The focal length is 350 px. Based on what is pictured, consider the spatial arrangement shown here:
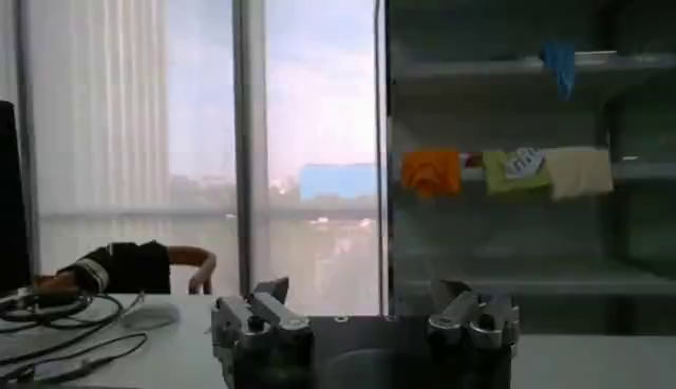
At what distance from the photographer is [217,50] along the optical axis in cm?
181.9

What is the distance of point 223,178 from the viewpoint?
1.830 meters

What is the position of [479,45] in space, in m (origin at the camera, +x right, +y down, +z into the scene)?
(0.626, -0.683, 1.549)

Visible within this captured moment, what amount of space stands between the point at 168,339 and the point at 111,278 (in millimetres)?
1116

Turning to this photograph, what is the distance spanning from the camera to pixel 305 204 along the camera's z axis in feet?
5.837

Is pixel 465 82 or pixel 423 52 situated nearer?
pixel 465 82

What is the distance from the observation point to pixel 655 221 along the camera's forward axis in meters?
1.341

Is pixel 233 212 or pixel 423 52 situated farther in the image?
pixel 233 212

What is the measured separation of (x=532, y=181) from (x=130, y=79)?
6.530ft

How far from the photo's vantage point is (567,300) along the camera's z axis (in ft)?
4.630

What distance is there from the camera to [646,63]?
45.75 inches

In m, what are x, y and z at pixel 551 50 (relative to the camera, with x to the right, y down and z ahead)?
(0.710, -0.496, 1.153)

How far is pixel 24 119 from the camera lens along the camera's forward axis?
1909mm

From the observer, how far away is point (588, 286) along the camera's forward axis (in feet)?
3.493

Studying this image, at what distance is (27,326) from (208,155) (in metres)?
1.304

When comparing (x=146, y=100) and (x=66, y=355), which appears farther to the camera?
(x=146, y=100)

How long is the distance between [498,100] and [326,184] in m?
0.863

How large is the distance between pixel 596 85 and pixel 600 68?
189mm

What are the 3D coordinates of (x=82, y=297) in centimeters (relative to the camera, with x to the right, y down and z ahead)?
(-55.4, 21.3, 74.7)

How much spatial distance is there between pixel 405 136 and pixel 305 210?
0.619 meters

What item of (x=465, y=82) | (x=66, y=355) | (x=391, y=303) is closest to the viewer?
(x=66, y=355)

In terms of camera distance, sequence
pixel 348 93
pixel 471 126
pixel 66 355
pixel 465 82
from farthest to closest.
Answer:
pixel 348 93
pixel 471 126
pixel 465 82
pixel 66 355

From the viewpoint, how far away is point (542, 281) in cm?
109.8
